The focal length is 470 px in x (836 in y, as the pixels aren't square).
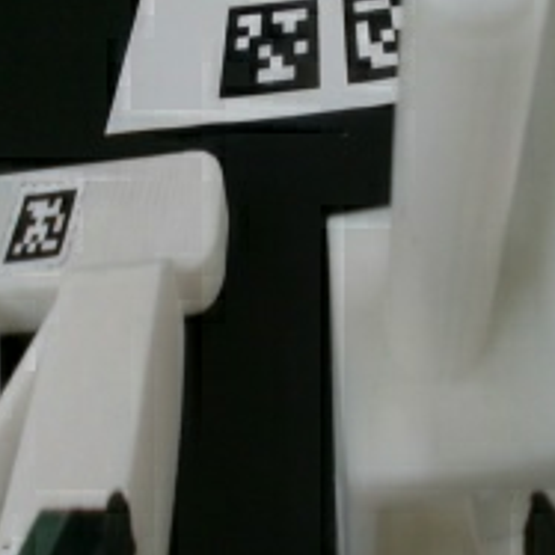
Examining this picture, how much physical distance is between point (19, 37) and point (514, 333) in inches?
11.11

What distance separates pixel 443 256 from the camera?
5.9 centimetres

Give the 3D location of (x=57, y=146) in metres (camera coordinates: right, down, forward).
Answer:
(-0.101, -0.034, 0.224)

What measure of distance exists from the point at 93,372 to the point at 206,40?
0.482 feet

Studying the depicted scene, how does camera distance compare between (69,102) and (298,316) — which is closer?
(298,316)

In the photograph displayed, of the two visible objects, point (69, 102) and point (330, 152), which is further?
point (69, 102)

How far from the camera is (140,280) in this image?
0.14m

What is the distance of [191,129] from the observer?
0.712 ft

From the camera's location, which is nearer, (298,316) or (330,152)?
(298,316)

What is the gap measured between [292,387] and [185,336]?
4.1cm

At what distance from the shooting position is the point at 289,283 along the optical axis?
0.561 ft

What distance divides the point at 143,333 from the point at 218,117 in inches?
3.96

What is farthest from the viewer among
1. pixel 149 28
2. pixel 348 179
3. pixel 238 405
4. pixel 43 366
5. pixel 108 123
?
pixel 149 28

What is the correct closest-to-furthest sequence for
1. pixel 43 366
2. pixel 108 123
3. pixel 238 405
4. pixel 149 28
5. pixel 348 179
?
pixel 43 366 → pixel 238 405 → pixel 348 179 → pixel 108 123 → pixel 149 28

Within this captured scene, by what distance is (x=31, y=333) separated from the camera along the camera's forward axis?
6.53 inches

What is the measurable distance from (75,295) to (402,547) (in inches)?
3.99

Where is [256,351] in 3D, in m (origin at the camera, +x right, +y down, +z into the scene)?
(-0.007, 0.014, 0.160)

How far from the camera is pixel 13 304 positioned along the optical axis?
160 millimetres

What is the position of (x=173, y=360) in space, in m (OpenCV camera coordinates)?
(-0.032, 0.014, 0.146)

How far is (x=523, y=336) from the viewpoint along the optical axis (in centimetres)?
7.0

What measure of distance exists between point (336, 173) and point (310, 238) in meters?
0.02

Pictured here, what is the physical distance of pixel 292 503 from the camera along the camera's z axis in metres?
0.14

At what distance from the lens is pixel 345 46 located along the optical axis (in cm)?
23.1
